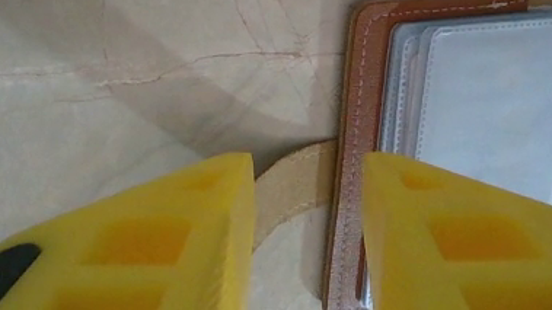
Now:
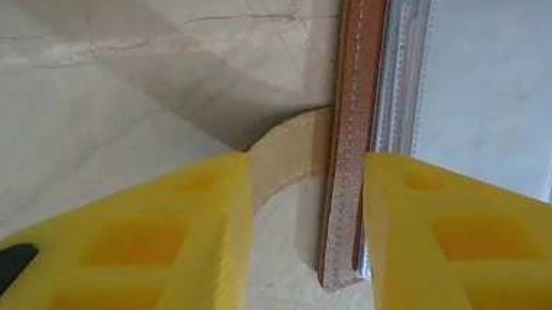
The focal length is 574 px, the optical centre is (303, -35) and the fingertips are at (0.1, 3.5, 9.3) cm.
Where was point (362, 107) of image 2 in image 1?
[365, 141]
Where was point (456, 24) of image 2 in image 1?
[456, 62]
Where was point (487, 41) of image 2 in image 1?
[487, 78]
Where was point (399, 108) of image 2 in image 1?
[401, 142]
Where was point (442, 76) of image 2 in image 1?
[442, 112]
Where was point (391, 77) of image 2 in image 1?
[393, 113]
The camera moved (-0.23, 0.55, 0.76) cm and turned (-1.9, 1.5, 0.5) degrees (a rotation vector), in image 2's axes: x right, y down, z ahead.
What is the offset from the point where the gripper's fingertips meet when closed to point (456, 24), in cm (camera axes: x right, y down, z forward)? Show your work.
Same point in image 1: (456, 62)
Lens distortion: small
With the camera's turn undone = (456, 62) rotated by (1.9, -1.5, -0.5) degrees = (440, 41)
Disparity in y = 41 - 24 = 17 px
Pixels from centre = 41 - (-35) = 76 px
Depth = (focal length × move down - pixels from centre × move ahead) / disparity = (574 × 0.55 - 76 × 0.76) / 17 = (315.7 - 57.76) / 17 = 257.94 / 17 = 15.2 cm
Right of the camera = (x - centre x) × depth / focal length = (456 - 303) × 15.2 / 574 = 4.1 cm
Down from the camera = (y - centre y) × depth / focal length = (24 - (-35)) × 15.2 / 574 = 1.6 cm
From the fingertips = (right, down, depth) - fingertips = (4.1, 1.6, 15.2) - (0.1, 3.5, 9.3) = (4.0, -1.9, 5.9) cm
Between the fingers? no
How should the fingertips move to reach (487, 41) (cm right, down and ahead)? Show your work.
Same point in image 1: (487, 78)
Lens distortion: small
With the camera's turn undone = (487, 78) rotated by (1.9, -1.5, -0.5) degrees = (470, 56)
Disparity in x = 470 - 487 = -17 px
Pixels from centre = 470 - 303 = 167 px
Depth = (focal length × move right - pixels from centre × move ahead) / disparity = (574 × (-0.23) - 167 × 0.76) / (-17) = (-132.02 - 126.92) / (-17) = -258.94 / (-17) = 15.2 cm
Right of the camera = (x - centre x) × depth / focal length = (487 - 303) × 15.2 / 574 = 4.9 cm
Down from the camera = (y - centre y) × depth / focal length = (41 - (-35)) × 15.2 / 574 = 2.0 cm
From the fingertips = (right, down, depth) - fingertips = (4.9, 2.0, 15.2) - (0.1, 3.5, 9.3) = (4.8, -1.5, 5.9) cm
Between the fingers? no
